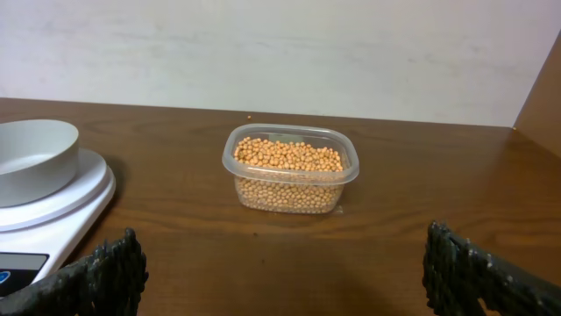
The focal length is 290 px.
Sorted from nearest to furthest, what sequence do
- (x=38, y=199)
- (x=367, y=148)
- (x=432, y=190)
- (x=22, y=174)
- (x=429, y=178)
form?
(x=22, y=174) < (x=38, y=199) < (x=432, y=190) < (x=429, y=178) < (x=367, y=148)

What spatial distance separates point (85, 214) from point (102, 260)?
0.880ft

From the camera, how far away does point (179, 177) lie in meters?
0.404

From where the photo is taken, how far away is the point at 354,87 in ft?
1.969

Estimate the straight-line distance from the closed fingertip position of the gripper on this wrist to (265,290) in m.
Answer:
0.193

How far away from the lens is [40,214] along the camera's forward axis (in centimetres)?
27.5

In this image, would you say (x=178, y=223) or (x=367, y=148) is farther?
(x=367, y=148)

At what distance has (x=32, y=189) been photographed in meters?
0.272

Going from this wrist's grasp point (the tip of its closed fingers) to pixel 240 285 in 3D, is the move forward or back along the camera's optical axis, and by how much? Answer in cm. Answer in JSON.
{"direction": "forward", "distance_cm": 17.2}

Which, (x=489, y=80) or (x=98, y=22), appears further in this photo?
(x=489, y=80)

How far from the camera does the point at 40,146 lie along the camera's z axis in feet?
1.108

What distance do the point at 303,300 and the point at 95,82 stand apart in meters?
0.579

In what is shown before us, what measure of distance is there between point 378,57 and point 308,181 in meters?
0.388

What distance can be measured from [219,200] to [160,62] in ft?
1.137

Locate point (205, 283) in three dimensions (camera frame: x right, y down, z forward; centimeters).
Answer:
(-6.8, 12.0, 26.7)

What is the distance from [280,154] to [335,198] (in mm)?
88

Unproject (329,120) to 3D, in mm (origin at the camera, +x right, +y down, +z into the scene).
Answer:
(110, -77, 610)

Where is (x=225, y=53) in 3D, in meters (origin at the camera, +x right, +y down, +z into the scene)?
(-0.102, -0.203, 0.556)

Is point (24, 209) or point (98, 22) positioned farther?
point (98, 22)

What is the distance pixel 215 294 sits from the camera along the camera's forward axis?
0.849 feet

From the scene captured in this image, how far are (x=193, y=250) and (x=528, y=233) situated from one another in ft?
1.339

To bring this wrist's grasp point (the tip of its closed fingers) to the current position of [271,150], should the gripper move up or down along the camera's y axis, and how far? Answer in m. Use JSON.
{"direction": "up", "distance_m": 0.043}

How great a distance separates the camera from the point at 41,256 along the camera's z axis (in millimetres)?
256

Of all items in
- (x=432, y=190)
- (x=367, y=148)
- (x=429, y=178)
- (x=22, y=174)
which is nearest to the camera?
(x=22, y=174)

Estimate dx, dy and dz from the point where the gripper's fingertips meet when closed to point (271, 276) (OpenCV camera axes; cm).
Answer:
(-0.6, 8.2, 18.4)

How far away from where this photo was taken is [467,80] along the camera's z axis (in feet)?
1.975

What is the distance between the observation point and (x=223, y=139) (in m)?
0.507
